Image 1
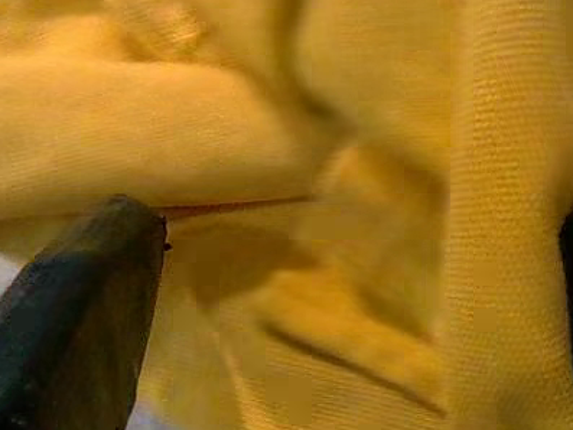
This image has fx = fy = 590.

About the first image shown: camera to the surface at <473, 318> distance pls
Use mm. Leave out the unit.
77
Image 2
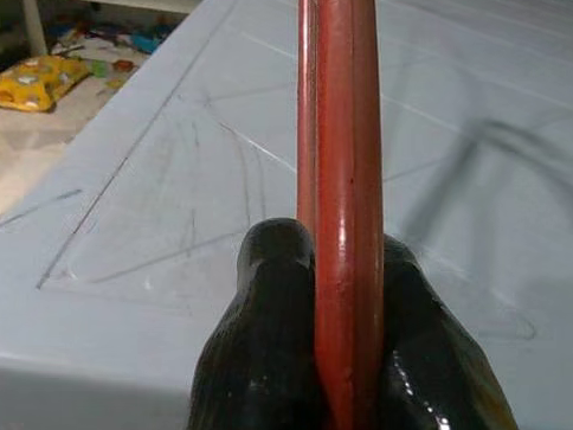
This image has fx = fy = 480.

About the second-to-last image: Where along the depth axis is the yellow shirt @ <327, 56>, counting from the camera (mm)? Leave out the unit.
84
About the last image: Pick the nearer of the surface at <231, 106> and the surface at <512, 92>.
surface at <231, 106>
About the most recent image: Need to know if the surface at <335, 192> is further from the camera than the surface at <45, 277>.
No.
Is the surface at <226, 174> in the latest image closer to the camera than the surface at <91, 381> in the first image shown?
No.
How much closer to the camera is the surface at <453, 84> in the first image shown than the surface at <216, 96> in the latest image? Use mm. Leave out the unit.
202
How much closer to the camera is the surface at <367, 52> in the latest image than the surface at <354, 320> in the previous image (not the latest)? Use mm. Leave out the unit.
38
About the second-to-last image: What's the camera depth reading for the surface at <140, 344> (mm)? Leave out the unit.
91
